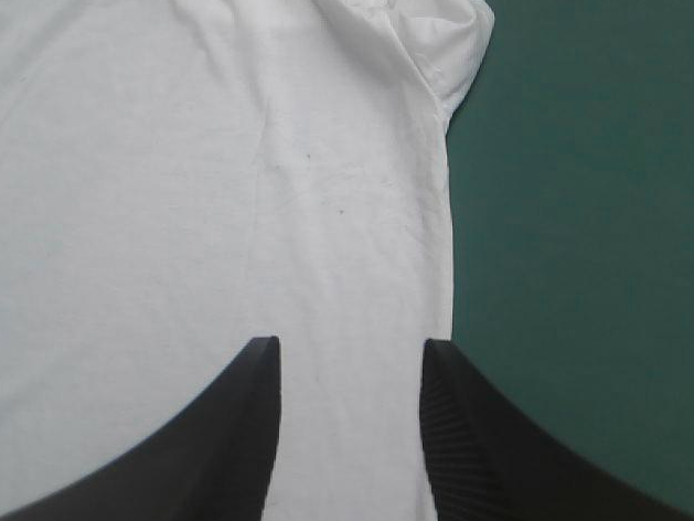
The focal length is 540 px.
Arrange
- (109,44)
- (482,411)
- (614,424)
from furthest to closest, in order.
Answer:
(109,44), (614,424), (482,411)

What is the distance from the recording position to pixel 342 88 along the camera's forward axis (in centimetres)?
43.8

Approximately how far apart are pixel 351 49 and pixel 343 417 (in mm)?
290

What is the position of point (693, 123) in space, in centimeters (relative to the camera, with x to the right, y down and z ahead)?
(25.5, -10.2, 40.3)

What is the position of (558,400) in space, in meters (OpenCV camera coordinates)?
(0.141, 0.092, 0.370)

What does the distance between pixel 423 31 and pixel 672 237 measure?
24.2 cm

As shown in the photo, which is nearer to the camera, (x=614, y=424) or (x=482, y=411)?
(x=482, y=411)

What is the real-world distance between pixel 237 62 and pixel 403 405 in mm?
304

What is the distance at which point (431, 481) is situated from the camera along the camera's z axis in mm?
112

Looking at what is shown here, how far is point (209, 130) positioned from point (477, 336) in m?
0.263

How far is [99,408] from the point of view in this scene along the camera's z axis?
394 mm

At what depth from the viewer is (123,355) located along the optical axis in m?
0.403

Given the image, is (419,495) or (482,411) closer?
(482,411)

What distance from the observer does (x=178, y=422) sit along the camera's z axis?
0.085 metres

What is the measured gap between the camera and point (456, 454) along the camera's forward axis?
0.093 meters

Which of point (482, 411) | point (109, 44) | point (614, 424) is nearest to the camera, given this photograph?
point (482, 411)

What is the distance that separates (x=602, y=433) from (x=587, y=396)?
0.077 feet

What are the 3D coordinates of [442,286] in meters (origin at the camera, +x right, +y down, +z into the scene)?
(0.068, 0.018, 0.390)

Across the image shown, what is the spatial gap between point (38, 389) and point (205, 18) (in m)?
0.325

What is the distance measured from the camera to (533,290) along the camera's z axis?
38.8 cm

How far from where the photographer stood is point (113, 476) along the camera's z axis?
0.070m

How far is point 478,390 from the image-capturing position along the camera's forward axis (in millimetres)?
96
